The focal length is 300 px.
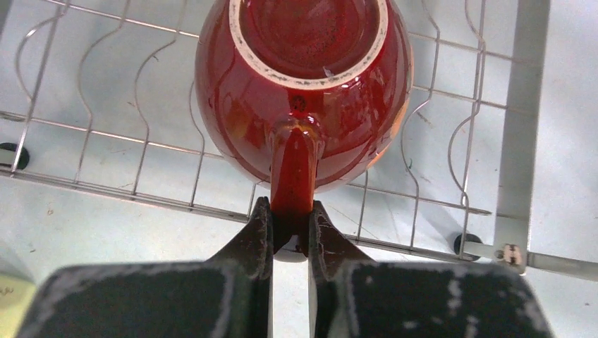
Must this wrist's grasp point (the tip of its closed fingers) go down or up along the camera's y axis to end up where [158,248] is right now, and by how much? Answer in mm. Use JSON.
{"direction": "down", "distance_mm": 44}

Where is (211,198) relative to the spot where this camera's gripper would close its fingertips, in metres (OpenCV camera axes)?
(-0.071, 0.006, 0.098)

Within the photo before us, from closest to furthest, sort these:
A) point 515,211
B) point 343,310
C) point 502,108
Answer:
1. point 343,310
2. point 515,211
3. point 502,108

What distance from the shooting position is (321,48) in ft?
0.39

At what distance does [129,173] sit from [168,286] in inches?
9.61

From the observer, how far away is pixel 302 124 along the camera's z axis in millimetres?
116

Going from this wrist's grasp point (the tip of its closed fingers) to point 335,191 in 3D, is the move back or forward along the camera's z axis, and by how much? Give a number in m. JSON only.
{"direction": "forward", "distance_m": 0.108}

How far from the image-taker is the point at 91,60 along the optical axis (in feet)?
0.82

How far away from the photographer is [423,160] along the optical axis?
0.27 meters

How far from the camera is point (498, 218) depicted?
0.21 m

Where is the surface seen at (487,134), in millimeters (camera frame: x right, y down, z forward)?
(172, -33, 277)

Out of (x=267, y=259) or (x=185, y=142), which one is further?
(x=185, y=142)

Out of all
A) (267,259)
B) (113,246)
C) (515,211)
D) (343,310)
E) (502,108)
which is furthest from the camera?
(502,108)

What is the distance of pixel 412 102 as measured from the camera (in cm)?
27.3

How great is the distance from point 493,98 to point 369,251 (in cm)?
18.5

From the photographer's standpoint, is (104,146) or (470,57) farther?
(470,57)

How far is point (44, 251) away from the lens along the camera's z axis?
231mm

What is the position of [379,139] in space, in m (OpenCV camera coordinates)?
(0.036, -0.014, 0.137)

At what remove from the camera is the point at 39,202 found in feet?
0.77

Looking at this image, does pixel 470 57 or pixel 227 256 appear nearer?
pixel 227 256

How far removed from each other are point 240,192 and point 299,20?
0.526 ft

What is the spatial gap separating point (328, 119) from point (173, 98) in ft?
0.59

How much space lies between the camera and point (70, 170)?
239 mm

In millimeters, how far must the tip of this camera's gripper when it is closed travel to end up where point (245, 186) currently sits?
111

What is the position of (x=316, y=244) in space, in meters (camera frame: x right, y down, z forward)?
(0.005, 0.022, 0.090)

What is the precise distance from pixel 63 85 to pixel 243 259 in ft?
0.85

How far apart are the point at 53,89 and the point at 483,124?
37.2cm
